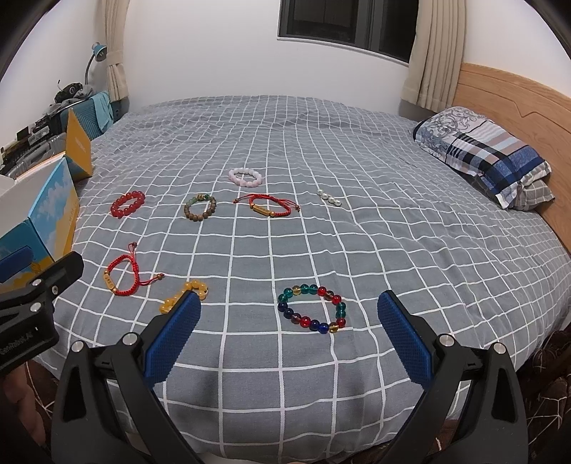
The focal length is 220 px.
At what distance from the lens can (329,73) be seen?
0.991 metres

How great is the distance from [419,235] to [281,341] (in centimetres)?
29.1

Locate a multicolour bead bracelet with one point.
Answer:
[312,309]

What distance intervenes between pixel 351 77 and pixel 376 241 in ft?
3.811

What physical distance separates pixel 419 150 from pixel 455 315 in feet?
2.783

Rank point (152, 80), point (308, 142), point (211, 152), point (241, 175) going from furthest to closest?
1. point (152, 80)
2. point (308, 142)
3. point (211, 152)
4. point (241, 175)

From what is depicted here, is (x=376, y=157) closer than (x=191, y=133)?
Yes

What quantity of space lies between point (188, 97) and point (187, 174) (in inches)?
38.14

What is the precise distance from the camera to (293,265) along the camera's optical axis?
264 millimetres

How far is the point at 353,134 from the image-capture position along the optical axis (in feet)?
2.729

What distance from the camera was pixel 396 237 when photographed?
0.325 metres

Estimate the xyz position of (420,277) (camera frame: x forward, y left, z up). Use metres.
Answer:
(0.257, -0.173, -0.060)

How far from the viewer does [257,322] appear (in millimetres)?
196

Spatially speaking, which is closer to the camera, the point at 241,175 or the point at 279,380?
the point at 279,380

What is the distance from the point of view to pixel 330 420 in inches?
5.07

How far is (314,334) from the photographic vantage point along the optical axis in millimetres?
190

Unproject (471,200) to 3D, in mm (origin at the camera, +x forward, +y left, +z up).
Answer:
(458, -499, 90)

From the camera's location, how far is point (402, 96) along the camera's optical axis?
1.009 meters
